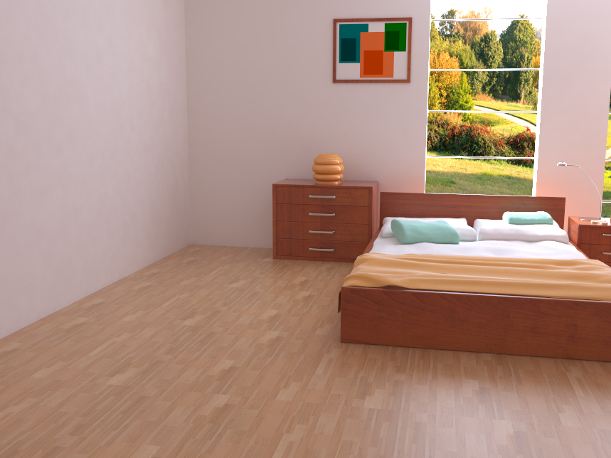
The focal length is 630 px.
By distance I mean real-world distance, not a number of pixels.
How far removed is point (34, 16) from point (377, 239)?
255cm

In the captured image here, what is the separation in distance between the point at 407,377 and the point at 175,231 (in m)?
3.11

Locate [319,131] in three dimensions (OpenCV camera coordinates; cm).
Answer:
(12, -83, 535)

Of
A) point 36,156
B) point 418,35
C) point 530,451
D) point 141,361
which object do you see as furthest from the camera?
point 418,35

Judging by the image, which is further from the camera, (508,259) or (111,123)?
(111,123)

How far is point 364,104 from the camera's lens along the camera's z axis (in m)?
5.23

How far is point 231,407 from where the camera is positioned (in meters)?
2.55

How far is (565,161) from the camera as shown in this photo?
4969 mm

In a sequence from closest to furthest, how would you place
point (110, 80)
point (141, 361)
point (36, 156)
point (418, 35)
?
point (141, 361) → point (36, 156) → point (110, 80) → point (418, 35)

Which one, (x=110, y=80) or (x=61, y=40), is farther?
(x=110, y=80)

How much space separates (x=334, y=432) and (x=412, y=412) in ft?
1.14

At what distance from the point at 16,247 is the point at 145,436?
1.61 metres

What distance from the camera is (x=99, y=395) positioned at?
2.68 m

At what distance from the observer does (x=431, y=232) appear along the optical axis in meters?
4.25

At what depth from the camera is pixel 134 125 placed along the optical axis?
4645mm

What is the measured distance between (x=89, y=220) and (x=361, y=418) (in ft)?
8.04

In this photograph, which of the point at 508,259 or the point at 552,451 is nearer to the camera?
the point at 552,451

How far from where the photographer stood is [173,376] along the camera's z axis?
9.39 ft

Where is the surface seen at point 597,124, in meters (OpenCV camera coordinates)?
(2.30, -0.82, 4.87)

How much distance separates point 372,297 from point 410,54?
2.62 metres

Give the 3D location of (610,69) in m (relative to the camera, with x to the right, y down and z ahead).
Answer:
(2.36, -1.23, 4.78)

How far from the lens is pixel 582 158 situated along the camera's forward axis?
4.94 m

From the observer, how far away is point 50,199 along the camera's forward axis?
146 inches
